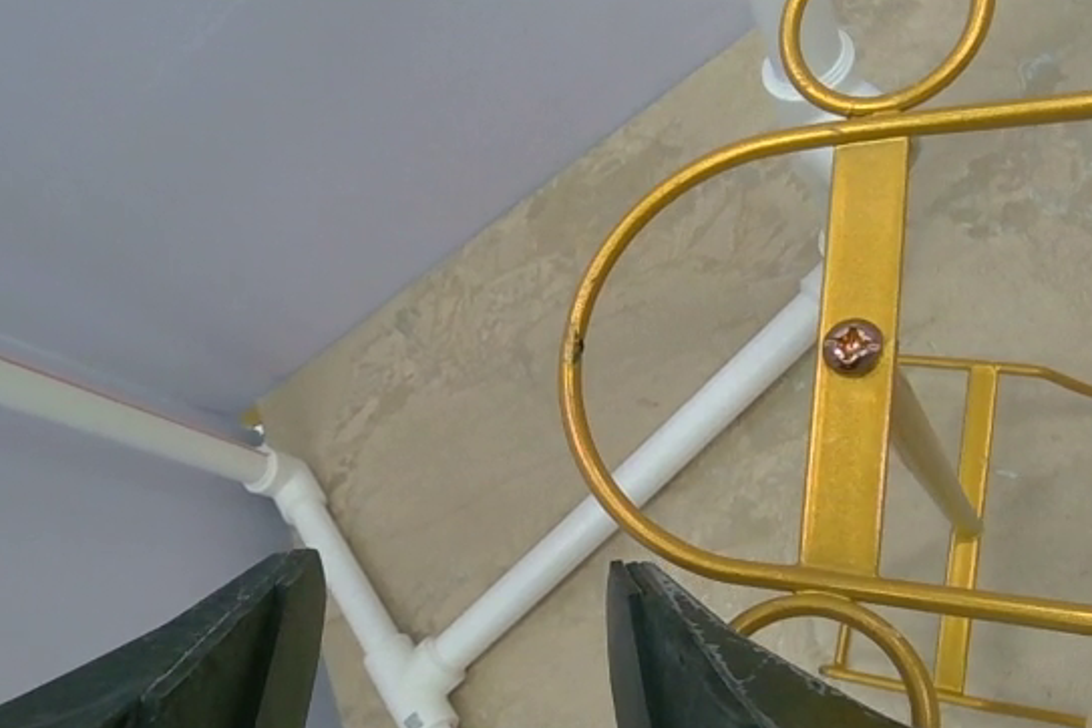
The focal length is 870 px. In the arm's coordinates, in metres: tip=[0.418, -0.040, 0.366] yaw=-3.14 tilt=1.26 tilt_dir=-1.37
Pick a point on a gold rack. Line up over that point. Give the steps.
Gold rack: at (869, 419)
Where the gripper would land: (850, 688)
Offset right in the picture ≈ 0.066 m
Offset up in the picture ≈ 0.020 m
Picture right, in the arm's axes = (cos(yaw), sin(yaw)) = (cos(-3.14), sin(-3.14)) = (-1.000, -0.002)
Picture up, in the arm's axes = (-sin(yaw), cos(yaw)) = (0.002, -1.000)
Move = offset right × picture right + offset up × picture up = 0.066 × (-1.000, -0.002) + 0.020 × (0.002, -1.000) = (-0.066, -0.020) m
New position = tip + move = (0.418, -0.040) + (-0.066, -0.020) = (0.352, -0.060) m
Distance to move = √((-0.066)² + (-0.020)²) = 0.069 m
Lined up before the move (within 0.02 m)? 0.069 ≥ 0.02, so no
